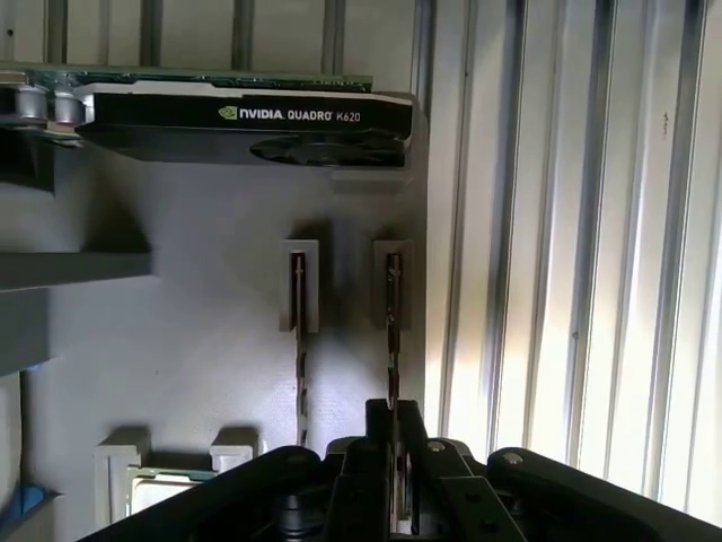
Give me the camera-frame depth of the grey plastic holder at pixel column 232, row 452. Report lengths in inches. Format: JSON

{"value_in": 7.2}

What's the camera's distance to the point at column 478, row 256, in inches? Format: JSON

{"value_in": 7.7}

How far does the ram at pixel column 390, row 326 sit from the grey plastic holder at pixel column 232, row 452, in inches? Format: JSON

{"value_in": 3.3}

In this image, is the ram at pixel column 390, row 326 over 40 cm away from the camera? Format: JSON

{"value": false}

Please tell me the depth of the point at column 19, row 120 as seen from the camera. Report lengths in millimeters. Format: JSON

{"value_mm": 122}

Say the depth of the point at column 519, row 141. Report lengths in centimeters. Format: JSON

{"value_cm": 19.3}

